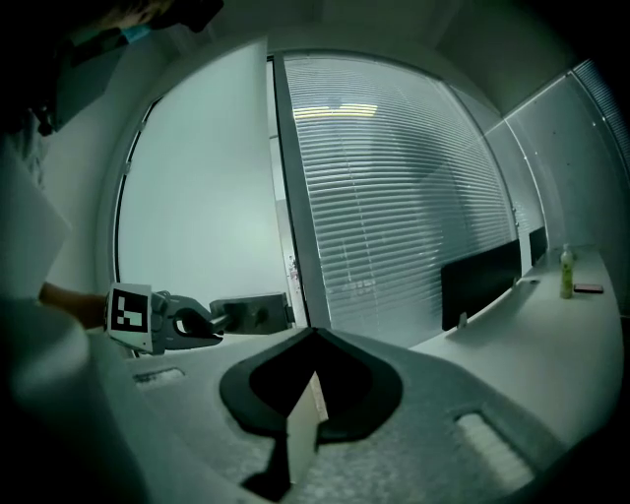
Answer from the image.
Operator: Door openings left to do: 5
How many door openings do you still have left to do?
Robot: I have 5 door openings left to do.
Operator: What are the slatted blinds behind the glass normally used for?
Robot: Blocking light and giving privacy
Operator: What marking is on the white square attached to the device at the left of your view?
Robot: It has a black and white blocky square marker printed on it.
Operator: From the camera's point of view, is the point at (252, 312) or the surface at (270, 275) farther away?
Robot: the surface at (270, 275)
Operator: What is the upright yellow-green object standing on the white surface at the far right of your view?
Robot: A bottle
